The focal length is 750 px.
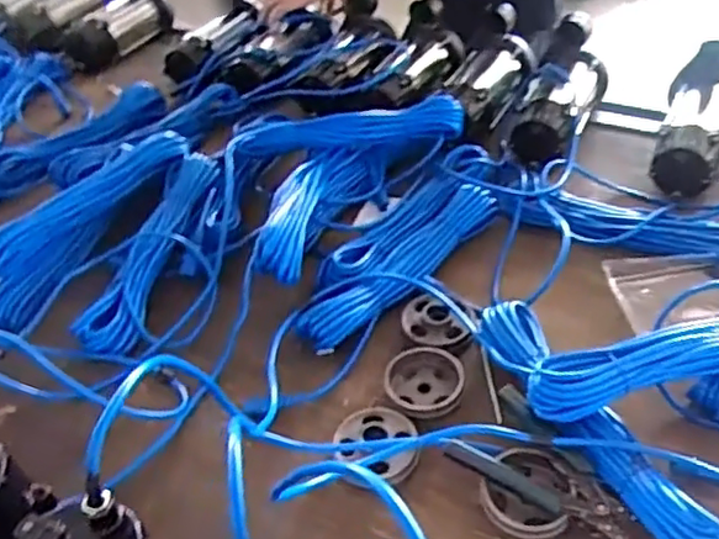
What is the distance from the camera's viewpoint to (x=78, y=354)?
3.105ft

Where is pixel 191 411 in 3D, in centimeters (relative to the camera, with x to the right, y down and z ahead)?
(-19.0, 16.1, 86.4)

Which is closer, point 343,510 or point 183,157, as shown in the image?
point 343,510

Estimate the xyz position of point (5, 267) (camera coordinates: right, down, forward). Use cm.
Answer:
(-48.6, -0.4, 105.4)

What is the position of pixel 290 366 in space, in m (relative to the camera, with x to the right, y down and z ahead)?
(-0.086, 0.121, 0.941)

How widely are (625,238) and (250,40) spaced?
93.5 centimetres

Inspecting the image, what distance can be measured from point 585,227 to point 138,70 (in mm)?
1058

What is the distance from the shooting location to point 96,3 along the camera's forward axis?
179.0 centimetres

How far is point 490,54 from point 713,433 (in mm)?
775

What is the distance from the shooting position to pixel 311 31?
1.541m

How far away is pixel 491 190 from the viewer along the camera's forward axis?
1.081 m

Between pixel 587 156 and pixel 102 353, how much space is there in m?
0.815

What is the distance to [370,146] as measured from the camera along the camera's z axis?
1.166m

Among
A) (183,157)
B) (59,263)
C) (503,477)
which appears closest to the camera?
(503,477)

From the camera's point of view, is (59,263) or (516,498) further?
(59,263)

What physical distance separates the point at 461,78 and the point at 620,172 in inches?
12.90

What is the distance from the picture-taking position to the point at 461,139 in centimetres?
117.9

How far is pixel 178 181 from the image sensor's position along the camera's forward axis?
1.151 metres

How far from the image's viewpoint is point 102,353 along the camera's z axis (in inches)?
37.63

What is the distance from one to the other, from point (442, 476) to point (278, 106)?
0.834 m

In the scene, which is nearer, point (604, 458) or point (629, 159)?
point (604, 458)

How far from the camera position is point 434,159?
1.156 meters

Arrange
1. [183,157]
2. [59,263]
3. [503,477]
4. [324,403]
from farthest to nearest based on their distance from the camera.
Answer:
[183,157], [59,263], [324,403], [503,477]
